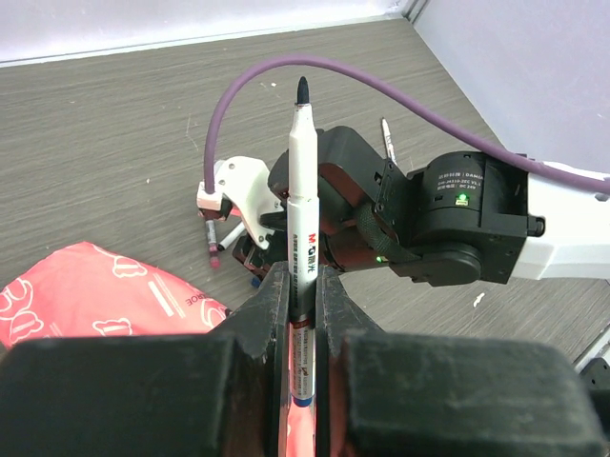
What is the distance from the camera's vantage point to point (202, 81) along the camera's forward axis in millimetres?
556

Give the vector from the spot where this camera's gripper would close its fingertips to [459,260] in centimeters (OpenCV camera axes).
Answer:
(9.3, 0.1, 7.0)

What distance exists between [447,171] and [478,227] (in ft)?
0.15

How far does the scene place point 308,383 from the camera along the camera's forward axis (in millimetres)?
154

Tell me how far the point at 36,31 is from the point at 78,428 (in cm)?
61.4

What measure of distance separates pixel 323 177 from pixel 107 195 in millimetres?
318

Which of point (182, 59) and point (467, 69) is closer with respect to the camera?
point (182, 59)

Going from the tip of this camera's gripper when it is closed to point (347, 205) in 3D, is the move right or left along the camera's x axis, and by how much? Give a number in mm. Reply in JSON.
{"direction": "right", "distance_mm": 31}

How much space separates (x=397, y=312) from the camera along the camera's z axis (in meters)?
0.50

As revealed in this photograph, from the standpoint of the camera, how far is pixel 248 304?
10.1cm

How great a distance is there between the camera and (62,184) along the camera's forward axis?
16.83 inches

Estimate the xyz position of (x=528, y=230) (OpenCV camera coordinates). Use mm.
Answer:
(126, 1, 209)

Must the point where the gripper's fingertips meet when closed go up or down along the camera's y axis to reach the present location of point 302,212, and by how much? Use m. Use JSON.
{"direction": "up", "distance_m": 0.022}

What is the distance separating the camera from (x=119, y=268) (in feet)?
1.24

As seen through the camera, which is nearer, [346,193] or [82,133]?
[346,193]

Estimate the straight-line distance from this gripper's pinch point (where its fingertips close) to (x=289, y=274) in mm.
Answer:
18

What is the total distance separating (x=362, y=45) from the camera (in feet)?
2.35

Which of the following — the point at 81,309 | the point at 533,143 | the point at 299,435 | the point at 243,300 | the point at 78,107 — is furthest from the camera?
the point at 533,143

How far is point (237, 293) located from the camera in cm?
44.0

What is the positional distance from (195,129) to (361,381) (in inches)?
20.61

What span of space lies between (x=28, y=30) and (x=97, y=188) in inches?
9.05

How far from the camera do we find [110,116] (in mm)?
483

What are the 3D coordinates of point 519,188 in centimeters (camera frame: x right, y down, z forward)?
(13.3, -2.6, 23.0)

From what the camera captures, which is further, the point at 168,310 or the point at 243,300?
the point at 243,300

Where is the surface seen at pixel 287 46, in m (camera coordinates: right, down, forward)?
(-0.032, -0.320, 0.647)

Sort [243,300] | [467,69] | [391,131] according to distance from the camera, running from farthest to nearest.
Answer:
1. [467,69]
2. [391,131]
3. [243,300]

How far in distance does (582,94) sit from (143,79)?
71.3 cm
